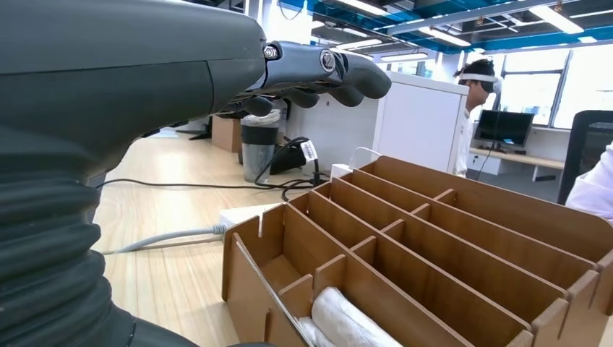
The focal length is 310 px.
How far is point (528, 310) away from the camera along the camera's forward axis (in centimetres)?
14.9

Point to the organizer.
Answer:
(448, 239)

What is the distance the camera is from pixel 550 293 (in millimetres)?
141

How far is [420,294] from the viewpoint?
0.578ft

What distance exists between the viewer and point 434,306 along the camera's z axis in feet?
0.55

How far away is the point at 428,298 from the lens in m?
0.17
